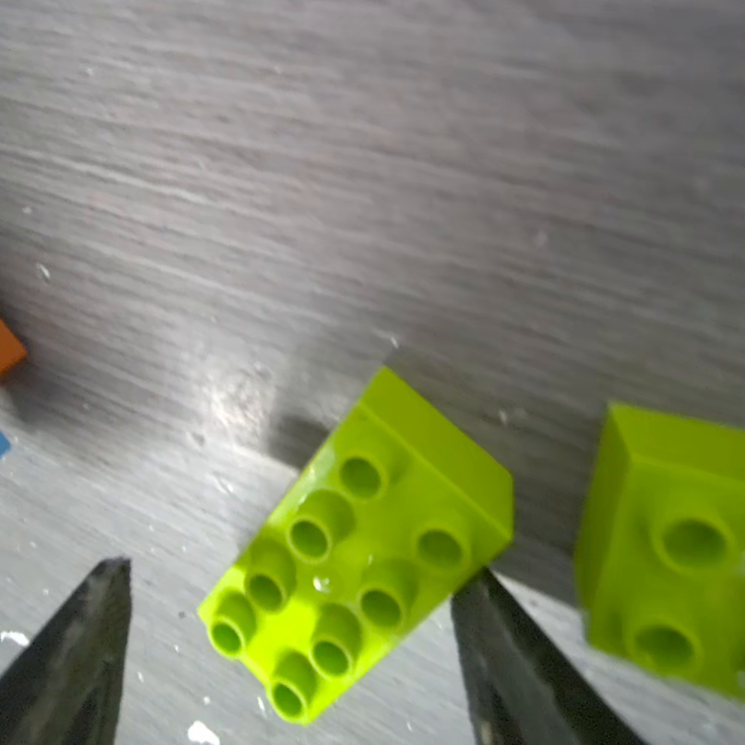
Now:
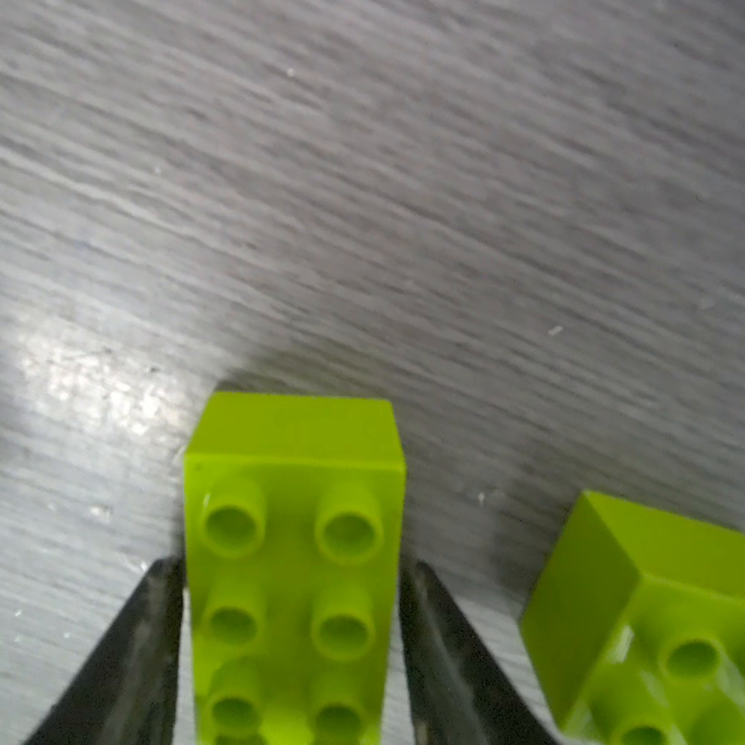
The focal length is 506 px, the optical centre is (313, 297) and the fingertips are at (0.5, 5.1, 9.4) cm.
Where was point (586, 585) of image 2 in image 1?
[603, 489]
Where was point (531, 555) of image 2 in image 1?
[568, 478]
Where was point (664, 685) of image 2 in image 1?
[670, 575]
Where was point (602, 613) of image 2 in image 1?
[609, 509]
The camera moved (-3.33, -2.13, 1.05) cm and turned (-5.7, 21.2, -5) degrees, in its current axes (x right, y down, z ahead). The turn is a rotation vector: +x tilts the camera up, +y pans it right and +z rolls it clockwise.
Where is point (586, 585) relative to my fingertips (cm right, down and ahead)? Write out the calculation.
Match in image 1: (603, 489)
Lens distortion: small
With the camera's turn undone = (603, 489) rotated by (5.7, -21.2, 5) degrees = (372, 428)
Shift in x = 372 - 586 = -214 px
Pixels from centre = 372 - 313 = 59 px
Depth = (focal length * move right - pixels from centre * move ahead) / shift = (506 * (-3.33) - 59 * 1.05) / (-214) = (-1684.98 - 61.95) / (-214) = -1746.93 / (-214) = 8.2 cm
Right of the camera ~ 4.4 cm
Down from the camera ~ 4.3 cm
Offset = (right, down, depth) - fingertips = (4.4, 4.3, 8.2) - (0.5, 5.1, 9.4) = (3.9, -0.8, -1.2) cm
Between the fingers? maybe
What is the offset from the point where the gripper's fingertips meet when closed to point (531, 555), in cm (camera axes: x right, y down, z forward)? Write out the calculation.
Match in image 1: (568, 478)
Lens distortion: small
With the camera's turn undone = (568, 478) rotated by (5.7, -21.2, 5) degrees = (346, 419)
Shift in x = 346 - 531 = -185 px
Pixels from centre = 346 - 313 = 33 px
Depth = (focal length * move right - pixels from centre * move ahead) / shift = (506 * (-3.33) - 33 * 1.05) / (-185) = (-1684.98 - 34.65) / (-185) = -1719.63 / (-185) = 9.3 cm
Right of the camera ~ 4.0 cm
Down from the camera ~ 4.4 cm
Offset = (right, down, depth) - fingertips = (4.0, 4.4, 9.3) - (0.5, 5.1, 9.4) = (3.5, -0.7, -0.1) cm
Between the fingers? maybe
